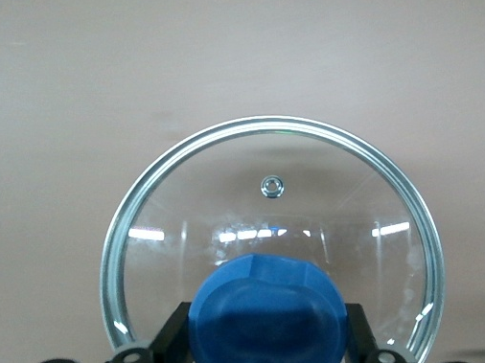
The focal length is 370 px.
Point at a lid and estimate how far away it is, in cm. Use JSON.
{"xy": [297, 189], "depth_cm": 33.9}
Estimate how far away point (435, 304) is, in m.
0.198
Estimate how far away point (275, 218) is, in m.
0.336
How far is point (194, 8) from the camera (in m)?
0.335
